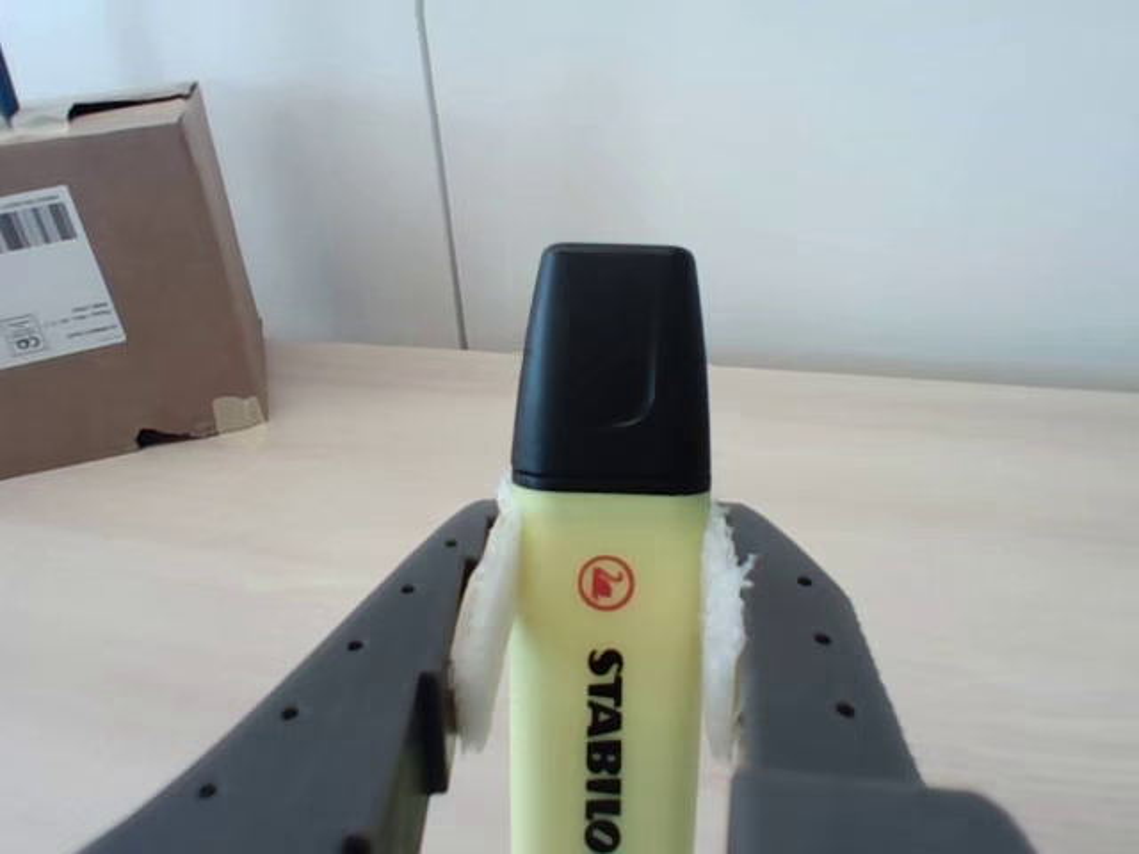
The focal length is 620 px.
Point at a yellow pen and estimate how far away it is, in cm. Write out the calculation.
Location: (611, 426)
Edge pixels: (523, 548), (701, 550)
Size in pixels = √((701 - 523)² + (550 - 548)²) = 178 px
Real size ≈ 3.1 cm
Depth = focal length × real size / size in pixels = 620 × 3.1 / 178 = 10.8 cm
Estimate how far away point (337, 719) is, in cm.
7.2
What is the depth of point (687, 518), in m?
0.107
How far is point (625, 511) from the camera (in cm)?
10.7
